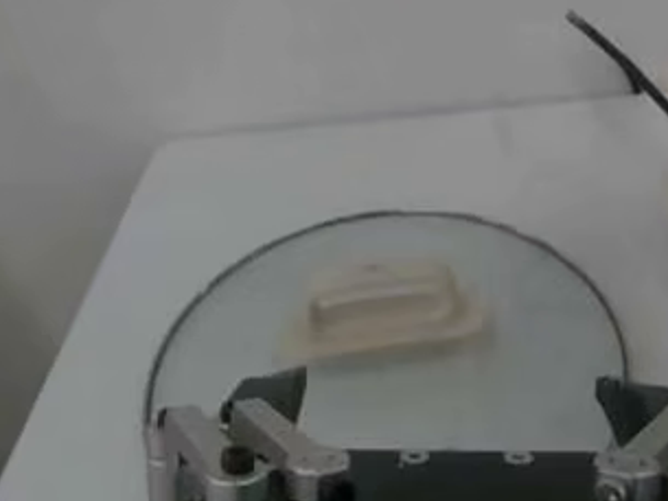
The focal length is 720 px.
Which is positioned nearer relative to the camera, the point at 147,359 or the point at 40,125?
the point at 147,359

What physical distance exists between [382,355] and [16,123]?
432 mm

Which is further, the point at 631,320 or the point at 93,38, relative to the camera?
the point at 93,38

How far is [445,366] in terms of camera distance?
41.6 centimetres

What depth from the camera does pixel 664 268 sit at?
18.01 inches

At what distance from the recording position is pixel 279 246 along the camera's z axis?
20.74 inches

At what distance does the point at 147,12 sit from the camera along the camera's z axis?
0.61m

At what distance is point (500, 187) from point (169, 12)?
0.31m

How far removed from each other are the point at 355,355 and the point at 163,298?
0.15 meters

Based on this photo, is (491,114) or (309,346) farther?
(491,114)

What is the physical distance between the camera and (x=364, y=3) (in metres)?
0.60

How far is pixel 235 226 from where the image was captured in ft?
1.83

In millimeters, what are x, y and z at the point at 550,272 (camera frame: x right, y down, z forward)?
(143, 14, 464)

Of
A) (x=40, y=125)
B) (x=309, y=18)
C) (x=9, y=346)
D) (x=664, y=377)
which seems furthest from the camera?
(x=9, y=346)

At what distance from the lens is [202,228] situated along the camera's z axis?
561 mm

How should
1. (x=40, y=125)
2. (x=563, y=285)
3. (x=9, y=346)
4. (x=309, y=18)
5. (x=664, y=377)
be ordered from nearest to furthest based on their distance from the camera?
1. (x=664, y=377)
2. (x=563, y=285)
3. (x=309, y=18)
4. (x=40, y=125)
5. (x=9, y=346)

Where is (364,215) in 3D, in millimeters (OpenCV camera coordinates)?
(24, -26, 539)

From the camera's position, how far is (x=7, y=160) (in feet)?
2.28

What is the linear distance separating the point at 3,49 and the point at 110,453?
0.39 m

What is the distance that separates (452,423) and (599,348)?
3.92 inches

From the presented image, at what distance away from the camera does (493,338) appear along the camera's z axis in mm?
427

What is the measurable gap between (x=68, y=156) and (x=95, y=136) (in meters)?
0.03

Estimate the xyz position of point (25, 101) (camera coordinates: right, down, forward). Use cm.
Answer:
(-26.9, -13.2, 66.0)
